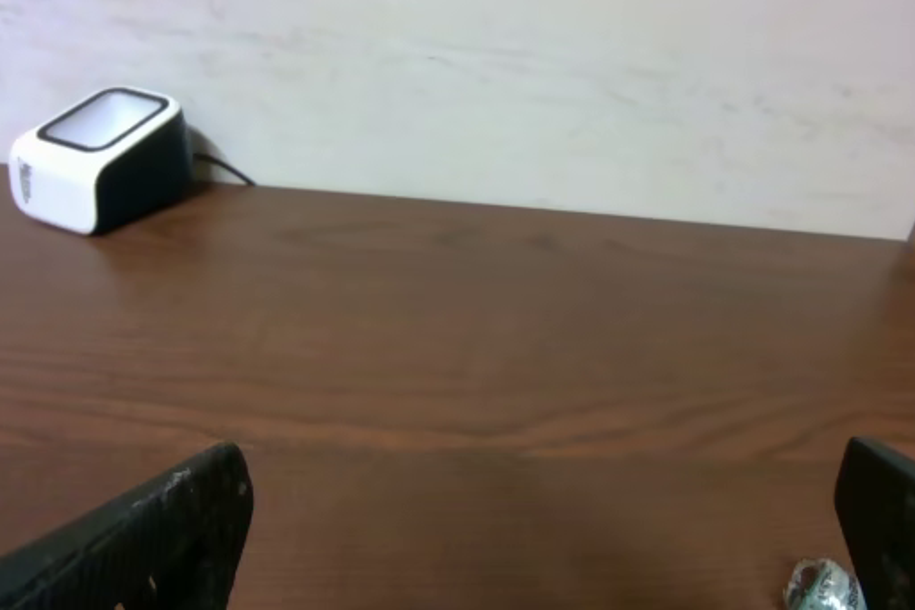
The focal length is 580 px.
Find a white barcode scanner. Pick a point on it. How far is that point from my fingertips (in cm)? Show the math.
Where the fingertips would meet: at (532, 499), depth ≈ 9.5 cm
White barcode scanner: at (100, 163), depth ≈ 42.5 cm
Forward = object depth - fingertip depth = 42.5 - 9.5 = 33.0 cm
Right of the fingertips ≈ -32.1 cm
Down from the fingertips ≈ -12.6 cm
Total distance = √(forward² + right² + down²) = √(33.0² + (-32.1)² + (-12.6)²) = 47.7 cm
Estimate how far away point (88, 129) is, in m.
0.449
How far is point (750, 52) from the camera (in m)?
0.577
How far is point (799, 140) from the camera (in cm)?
63.3
